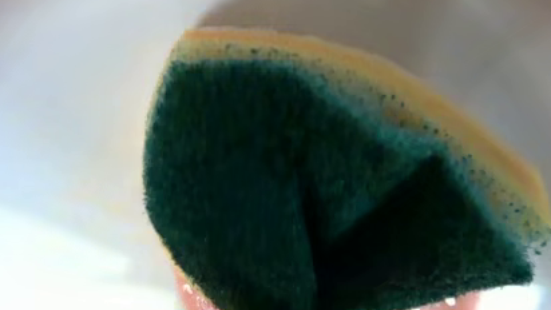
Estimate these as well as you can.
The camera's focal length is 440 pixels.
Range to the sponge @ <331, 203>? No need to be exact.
The sponge @ <331, 203> sits about 9 centimetres away.
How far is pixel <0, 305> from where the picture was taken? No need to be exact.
Maybe 10 centimetres.
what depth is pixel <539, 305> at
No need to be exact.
I'd say 12 centimetres.
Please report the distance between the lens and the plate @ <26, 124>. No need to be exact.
About 9 centimetres from the camera.
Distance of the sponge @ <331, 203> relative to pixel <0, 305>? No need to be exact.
My estimate is 8 centimetres.
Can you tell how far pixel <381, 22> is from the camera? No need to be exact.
About 9 centimetres.
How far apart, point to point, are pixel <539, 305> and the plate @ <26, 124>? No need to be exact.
Looks like 14 centimetres.
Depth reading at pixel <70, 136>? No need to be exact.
The camera is 9 centimetres from pixel <70, 136>.
